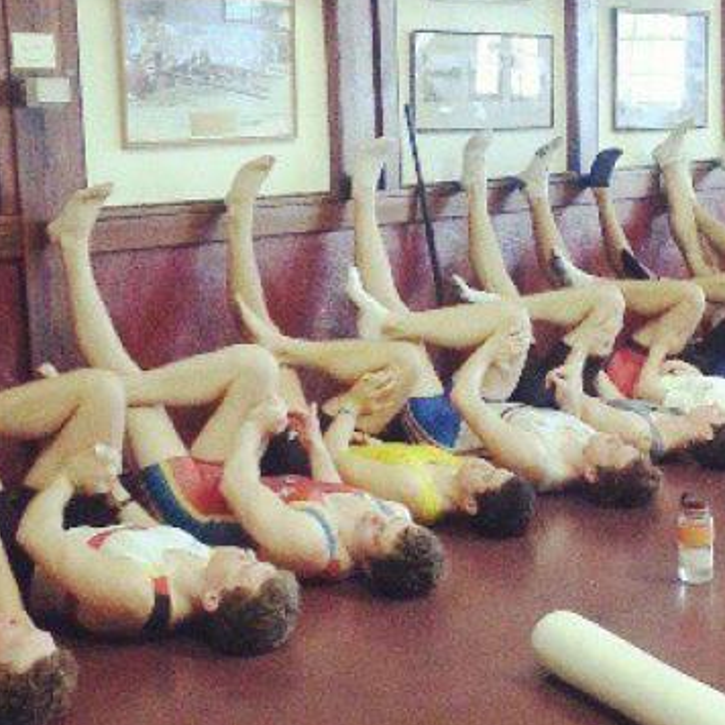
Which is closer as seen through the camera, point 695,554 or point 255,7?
point 695,554

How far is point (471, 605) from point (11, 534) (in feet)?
4.03

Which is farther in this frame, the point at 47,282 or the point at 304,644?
the point at 47,282

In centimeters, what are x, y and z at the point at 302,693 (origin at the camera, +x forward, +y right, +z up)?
(345, -13, -72)

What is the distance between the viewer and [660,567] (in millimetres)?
4284

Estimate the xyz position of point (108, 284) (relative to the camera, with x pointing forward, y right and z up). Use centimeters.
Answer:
(501, -80, 25)

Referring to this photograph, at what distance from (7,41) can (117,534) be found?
63.5 inches

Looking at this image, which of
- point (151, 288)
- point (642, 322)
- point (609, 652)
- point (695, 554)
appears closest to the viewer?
point (609, 652)

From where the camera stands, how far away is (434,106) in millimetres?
6012

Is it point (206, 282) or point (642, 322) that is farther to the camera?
point (642, 322)

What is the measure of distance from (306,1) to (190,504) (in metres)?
2.09

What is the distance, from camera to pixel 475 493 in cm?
463

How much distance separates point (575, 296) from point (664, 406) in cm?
53

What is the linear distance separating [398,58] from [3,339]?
1966mm

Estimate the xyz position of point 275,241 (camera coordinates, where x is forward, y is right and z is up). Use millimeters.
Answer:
(5466, -299, 422)

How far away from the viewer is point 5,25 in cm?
464

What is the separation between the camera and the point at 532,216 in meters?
6.34

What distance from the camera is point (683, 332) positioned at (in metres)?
6.02

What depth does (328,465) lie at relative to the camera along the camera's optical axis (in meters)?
4.65

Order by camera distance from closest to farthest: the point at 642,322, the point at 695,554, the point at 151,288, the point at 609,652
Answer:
the point at 609,652 < the point at 695,554 < the point at 151,288 < the point at 642,322

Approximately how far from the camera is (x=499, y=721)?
3254 mm

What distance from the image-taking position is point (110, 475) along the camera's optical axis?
161 inches

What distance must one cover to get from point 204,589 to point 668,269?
3.95m
